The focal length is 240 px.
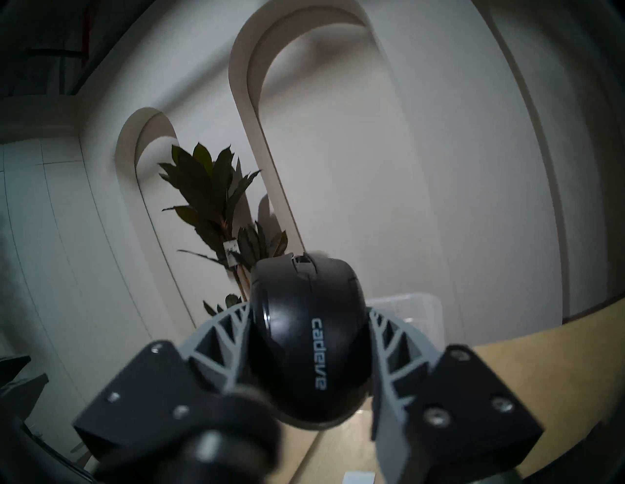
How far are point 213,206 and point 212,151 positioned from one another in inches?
17.81

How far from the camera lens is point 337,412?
0.289 feet

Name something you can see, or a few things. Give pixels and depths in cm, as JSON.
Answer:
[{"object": "black mouse", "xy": [303, 342], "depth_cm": 9.2}]

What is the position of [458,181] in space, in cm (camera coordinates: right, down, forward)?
(65.8, -26.0, 98.7)

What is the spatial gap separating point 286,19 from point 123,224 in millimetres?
1968

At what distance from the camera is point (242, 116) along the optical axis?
1.275 meters

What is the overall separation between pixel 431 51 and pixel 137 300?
2.806 meters

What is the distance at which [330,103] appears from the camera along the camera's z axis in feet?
4.164

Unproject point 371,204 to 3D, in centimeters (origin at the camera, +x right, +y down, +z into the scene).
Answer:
(35.2, -20.0, 132.1)

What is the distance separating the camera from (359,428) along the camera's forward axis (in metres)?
0.286

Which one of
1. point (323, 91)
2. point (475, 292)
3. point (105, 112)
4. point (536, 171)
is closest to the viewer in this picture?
point (536, 171)

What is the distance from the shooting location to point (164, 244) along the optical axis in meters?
1.973

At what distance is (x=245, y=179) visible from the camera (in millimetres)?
1160

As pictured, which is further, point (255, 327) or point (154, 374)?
point (255, 327)

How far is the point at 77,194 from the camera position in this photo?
1796 millimetres

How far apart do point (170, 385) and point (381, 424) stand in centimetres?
6.1

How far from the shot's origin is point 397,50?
93.7cm

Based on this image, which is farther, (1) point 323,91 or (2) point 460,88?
(1) point 323,91
